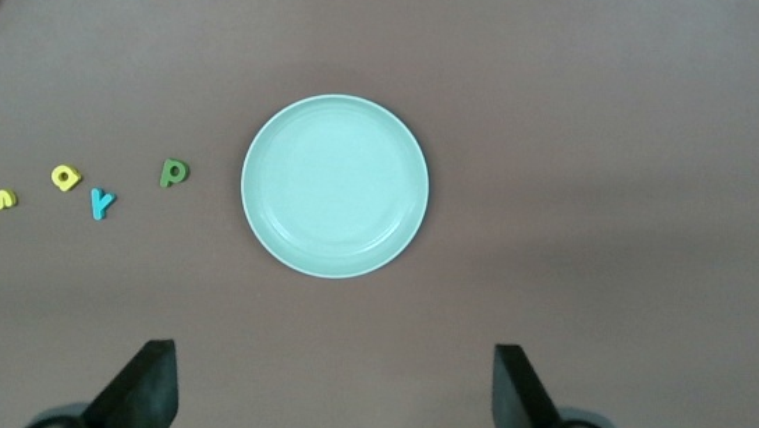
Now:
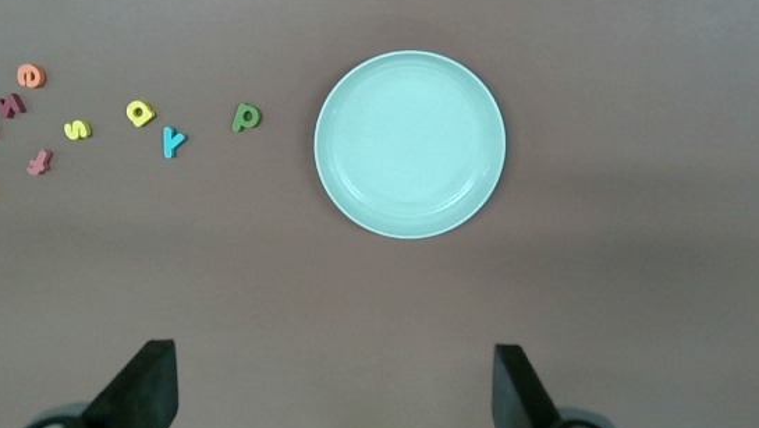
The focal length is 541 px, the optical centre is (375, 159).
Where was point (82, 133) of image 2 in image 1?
[7, 202]
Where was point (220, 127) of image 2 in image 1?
[148, 184]
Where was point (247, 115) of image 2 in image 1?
[174, 170]
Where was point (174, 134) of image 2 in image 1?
[102, 195]
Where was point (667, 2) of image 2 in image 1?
[565, 29]
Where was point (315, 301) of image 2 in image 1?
[259, 349]
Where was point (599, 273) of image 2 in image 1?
[534, 293]
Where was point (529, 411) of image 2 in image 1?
on the gripper
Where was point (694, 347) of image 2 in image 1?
[633, 356]
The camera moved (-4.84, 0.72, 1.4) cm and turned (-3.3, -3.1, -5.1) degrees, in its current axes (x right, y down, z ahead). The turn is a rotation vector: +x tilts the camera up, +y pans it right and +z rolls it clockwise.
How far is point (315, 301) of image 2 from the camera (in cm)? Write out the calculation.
Match in image 1: (259, 349)
Lens distortion: small
Corrected for the turn = (259, 349) rotated by (3.3, 3.1, 5.1) degrees = (276, 303)
Shift in x = 276 - 315 = -39 px
Pixels from centre = 276 - 375 = -99 px
Depth = (focal length * move right - pixels from centre * move ahead) / shift = (541 * (-4.84) - (-99) * 1.4) / (-39) = (-2618.44 - (-138.6)) / (-39) = -2479.84 / (-39) = 63.6 cm
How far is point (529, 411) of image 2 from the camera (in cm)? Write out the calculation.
Match in image 1: it moves with the camera, so can't triangulate
Depth by eye ~ 11.4 cm
